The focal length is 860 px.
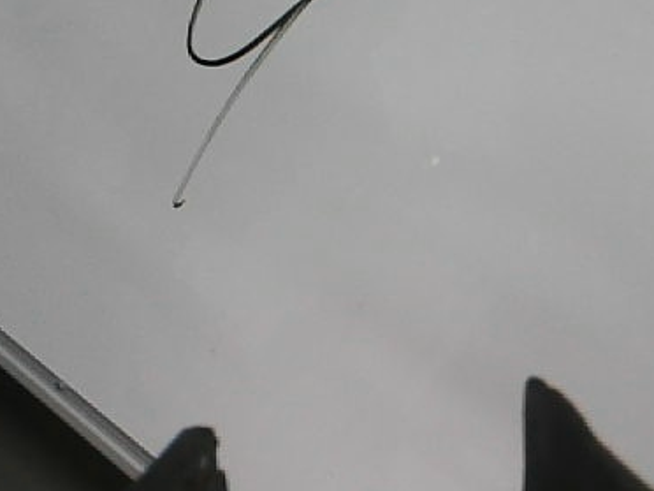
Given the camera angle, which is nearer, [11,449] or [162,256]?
[162,256]

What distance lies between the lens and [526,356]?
355 mm

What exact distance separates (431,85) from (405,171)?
3.9 centimetres

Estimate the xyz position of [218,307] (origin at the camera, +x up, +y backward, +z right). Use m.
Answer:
(-0.031, -0.436, -0.054)

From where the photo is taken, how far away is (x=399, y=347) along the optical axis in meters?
0.385

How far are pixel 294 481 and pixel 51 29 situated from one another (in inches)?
10.72

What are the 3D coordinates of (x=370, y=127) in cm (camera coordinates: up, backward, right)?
(5.3, -39.0, 1.9)

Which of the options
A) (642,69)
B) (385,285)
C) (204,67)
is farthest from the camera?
(204,67)

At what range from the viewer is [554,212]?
0.348 meters

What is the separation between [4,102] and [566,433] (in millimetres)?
459

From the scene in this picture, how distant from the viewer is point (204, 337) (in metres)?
0.441

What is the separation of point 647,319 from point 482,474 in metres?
0.097

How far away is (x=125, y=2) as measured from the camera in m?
0.452

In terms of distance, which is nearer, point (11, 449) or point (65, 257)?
point (65, 257)

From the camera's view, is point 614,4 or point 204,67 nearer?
point 614,4

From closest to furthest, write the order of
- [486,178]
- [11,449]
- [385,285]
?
[486,178] → [385,285] → [11,449]

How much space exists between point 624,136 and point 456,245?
0.082 metres

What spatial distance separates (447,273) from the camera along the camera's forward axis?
14.68 inches

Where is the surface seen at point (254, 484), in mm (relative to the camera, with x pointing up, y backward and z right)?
(-118, -429, -36)

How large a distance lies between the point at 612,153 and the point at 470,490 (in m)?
0.153

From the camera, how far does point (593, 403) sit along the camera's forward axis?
341mm

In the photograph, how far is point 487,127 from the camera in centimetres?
36.2

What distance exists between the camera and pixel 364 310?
0.394 m
